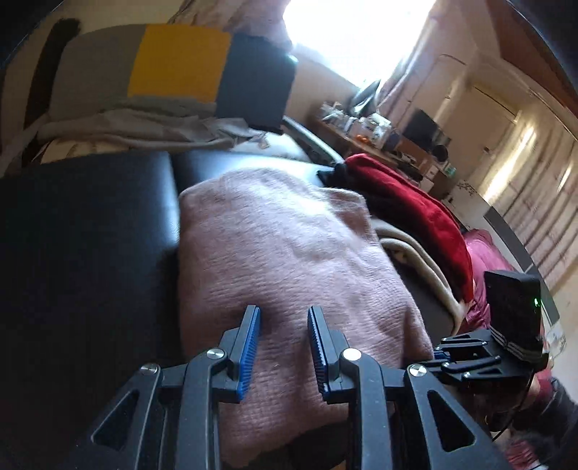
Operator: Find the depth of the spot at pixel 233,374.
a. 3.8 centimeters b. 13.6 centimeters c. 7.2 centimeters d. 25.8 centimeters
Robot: c
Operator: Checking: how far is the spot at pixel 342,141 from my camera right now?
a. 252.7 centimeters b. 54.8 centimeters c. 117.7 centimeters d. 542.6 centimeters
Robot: c
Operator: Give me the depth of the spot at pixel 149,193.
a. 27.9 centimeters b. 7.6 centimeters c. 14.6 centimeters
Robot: a
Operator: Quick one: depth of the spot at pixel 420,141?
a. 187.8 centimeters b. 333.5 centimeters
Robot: a
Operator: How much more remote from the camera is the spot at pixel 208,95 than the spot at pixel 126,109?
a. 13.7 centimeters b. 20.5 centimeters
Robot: b
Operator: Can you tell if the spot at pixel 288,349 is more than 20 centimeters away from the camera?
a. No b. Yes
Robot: a
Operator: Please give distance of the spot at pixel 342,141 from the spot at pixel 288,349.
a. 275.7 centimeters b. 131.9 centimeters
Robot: b
